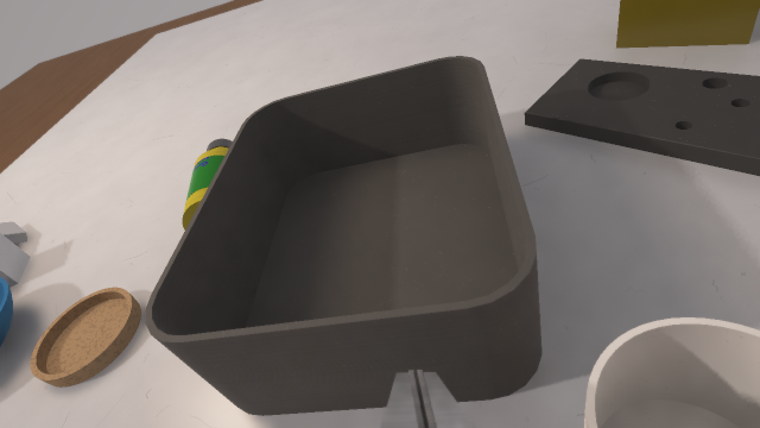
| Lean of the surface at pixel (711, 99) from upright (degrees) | 90 |
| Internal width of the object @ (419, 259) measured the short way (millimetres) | 163 |
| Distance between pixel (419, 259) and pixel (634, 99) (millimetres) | 192 |
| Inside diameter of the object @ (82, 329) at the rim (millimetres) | 62 |
